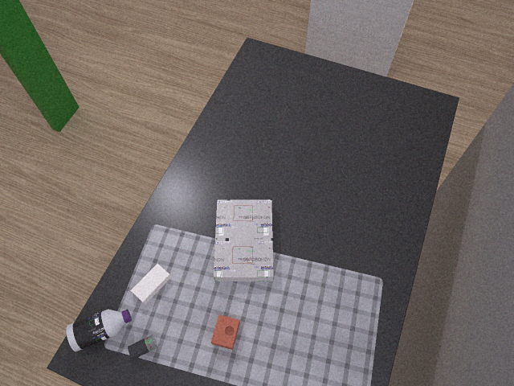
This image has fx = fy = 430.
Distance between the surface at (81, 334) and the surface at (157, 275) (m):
0.216
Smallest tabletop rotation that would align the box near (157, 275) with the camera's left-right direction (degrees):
50
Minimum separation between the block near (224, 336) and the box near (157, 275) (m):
0.165
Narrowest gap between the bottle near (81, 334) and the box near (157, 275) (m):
0.036
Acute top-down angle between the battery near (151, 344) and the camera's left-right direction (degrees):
26
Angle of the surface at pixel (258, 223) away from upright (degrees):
90
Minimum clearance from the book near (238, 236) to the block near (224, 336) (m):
0.090
